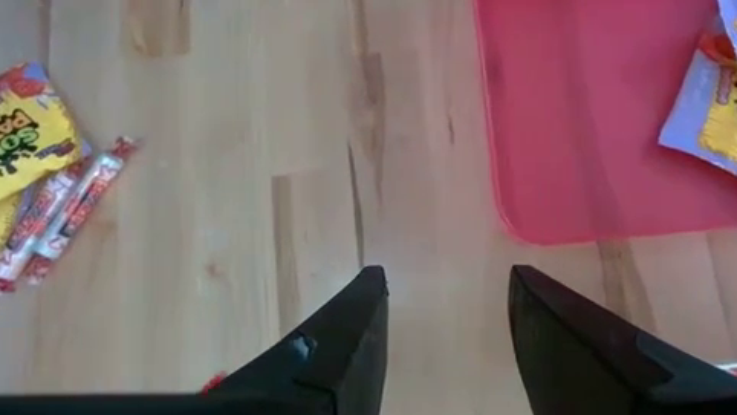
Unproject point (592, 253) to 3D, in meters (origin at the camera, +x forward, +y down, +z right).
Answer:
(0.240, 0.023, 0.112)

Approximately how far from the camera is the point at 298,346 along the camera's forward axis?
7.0 centimetres

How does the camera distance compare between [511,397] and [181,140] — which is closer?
[511,397]

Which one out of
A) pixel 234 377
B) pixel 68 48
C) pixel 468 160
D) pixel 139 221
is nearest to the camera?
pixel 234 377

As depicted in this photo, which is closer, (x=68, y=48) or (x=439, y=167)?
(x=439, y=167)

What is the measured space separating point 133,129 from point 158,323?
0.110m

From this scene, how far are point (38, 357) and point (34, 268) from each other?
0.154 feet

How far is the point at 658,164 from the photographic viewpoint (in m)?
0.241

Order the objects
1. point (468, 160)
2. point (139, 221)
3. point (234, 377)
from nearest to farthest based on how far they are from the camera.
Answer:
1. point (234, 377)
2. point (468, 160)
3. point (139, 221)

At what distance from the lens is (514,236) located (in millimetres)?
248

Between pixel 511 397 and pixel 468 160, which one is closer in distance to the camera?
pixel 511 397

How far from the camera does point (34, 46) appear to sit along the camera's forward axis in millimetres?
314

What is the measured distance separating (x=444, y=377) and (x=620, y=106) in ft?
0.547

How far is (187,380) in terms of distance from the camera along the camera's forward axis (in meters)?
0.261

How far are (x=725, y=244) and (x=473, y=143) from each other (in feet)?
0.445

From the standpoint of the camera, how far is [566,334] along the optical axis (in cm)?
7.8

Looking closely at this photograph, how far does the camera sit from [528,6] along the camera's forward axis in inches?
10.61

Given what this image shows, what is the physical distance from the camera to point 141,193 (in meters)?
0.285

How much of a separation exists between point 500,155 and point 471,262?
0.192 feet

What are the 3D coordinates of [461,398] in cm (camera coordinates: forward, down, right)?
(23.7, 9.3, 4.5)

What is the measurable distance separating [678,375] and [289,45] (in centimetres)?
26.8

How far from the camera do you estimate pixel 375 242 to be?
0.849 feet

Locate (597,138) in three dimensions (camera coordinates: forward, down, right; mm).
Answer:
(249, -36, 120)
